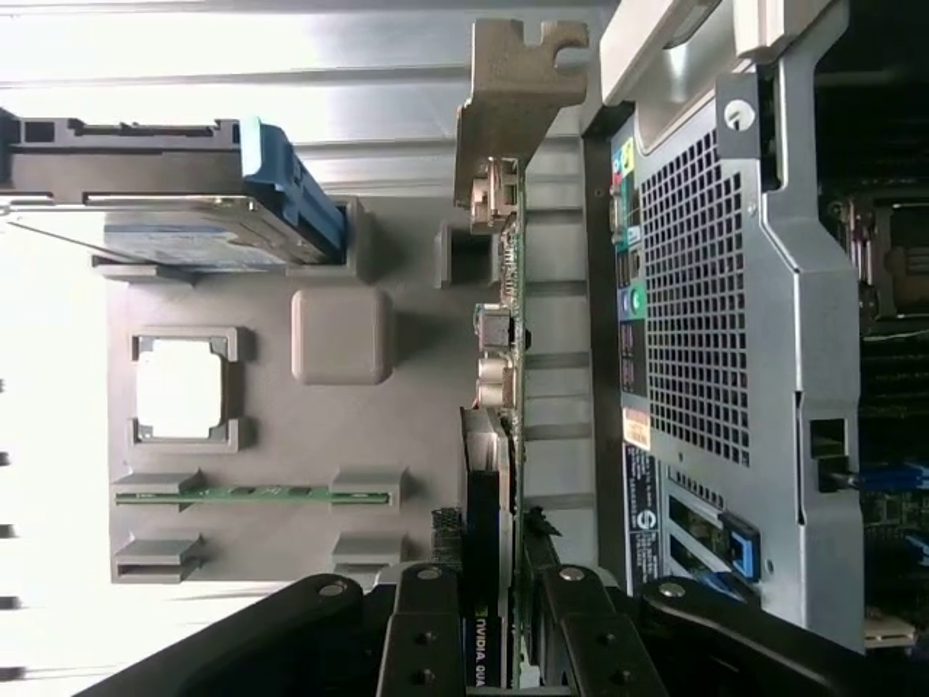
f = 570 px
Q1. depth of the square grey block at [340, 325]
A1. 0.170 m

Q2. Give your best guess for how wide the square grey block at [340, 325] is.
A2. 0.029 m

